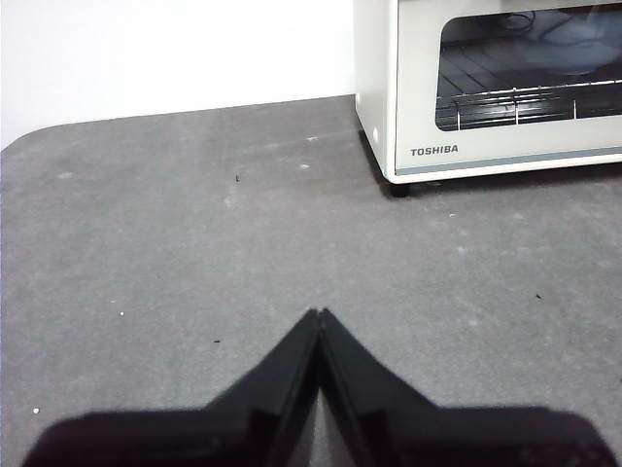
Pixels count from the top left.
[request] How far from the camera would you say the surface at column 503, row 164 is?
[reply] 39.6 centimeters
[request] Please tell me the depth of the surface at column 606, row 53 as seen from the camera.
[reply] 34.8 centimeters
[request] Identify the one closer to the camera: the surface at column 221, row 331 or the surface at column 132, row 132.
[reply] The surface at column 221, row 331
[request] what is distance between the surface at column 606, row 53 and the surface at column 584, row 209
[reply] 12.7 centimeters
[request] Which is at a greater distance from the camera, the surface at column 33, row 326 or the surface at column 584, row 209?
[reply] The surface at column 584, row 209
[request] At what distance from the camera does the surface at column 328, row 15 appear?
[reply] 64.7 centimeters
